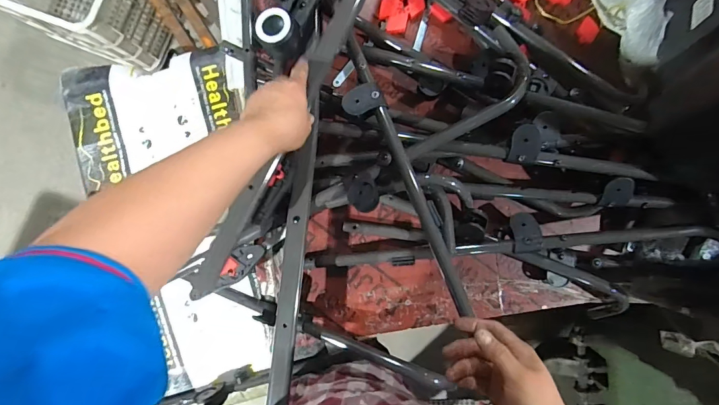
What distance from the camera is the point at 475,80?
0.616m

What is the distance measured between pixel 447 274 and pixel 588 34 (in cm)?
52.3

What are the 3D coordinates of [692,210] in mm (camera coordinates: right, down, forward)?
(600, 14, 665)

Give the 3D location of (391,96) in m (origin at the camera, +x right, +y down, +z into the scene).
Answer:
(0.059, -0.188, 0.682)

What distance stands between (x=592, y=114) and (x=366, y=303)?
478mm

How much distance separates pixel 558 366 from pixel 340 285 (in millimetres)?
1434

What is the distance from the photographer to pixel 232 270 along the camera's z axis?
0.629 metres

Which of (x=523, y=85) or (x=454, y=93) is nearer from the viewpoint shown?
(x=523, y=85)

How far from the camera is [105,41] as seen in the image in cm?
133.7

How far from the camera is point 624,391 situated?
1.478 m

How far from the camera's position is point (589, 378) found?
5.646 feet

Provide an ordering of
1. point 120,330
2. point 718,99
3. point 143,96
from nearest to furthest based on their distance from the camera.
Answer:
point 120,330, point 718,99, point 143,96

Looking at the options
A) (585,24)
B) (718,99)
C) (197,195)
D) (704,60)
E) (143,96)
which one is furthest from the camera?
(143,96)

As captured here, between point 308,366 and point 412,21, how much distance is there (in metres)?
0.671

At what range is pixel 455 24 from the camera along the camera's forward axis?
2.263 feet

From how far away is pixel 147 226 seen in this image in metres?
0.317

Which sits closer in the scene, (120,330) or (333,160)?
(120,330)

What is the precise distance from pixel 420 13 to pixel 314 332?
1.880ft

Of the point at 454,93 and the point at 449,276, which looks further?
the point at 454,93

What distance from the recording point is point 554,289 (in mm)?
715

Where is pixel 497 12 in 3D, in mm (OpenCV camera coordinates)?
(225, -309, 615)

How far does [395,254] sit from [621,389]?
1.463 m

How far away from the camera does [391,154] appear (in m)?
0.574
